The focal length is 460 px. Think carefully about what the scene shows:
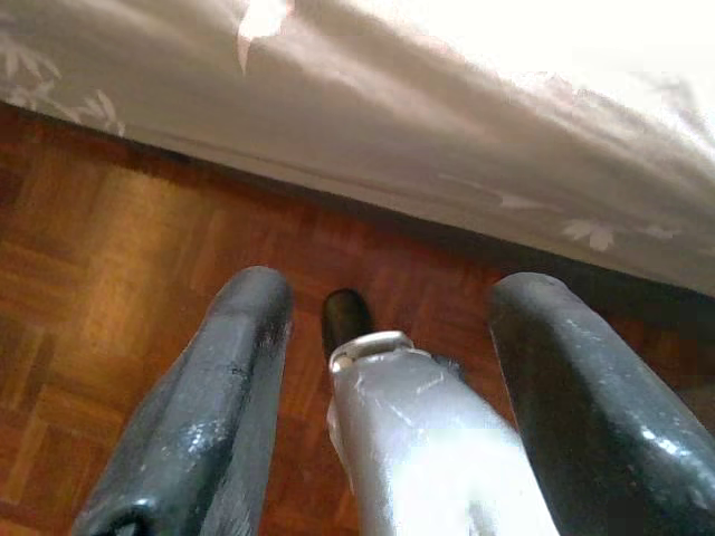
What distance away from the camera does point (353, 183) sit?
0.35m

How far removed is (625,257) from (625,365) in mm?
320

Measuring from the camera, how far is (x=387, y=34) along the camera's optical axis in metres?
0.24

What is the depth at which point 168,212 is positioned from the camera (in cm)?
66.8

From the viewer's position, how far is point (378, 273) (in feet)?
2.20

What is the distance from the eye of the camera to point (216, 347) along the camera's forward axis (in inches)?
2.60

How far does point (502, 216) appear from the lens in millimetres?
334

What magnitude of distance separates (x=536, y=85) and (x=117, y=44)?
0.26 metres

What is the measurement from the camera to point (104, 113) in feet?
1.30

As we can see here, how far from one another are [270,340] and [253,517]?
0.03 meters

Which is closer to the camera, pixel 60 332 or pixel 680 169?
pixel 680 169

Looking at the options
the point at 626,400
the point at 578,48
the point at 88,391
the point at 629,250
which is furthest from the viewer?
the point at 88,391

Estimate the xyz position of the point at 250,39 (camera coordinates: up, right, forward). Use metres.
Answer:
(0.129, -0.059, 0.255)

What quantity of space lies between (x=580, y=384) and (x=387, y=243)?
60.8 centimetres

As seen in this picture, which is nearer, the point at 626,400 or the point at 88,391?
the point at 626,400

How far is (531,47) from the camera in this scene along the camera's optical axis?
22.7cm

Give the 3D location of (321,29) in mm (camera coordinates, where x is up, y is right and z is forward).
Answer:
(129, -18, 244)

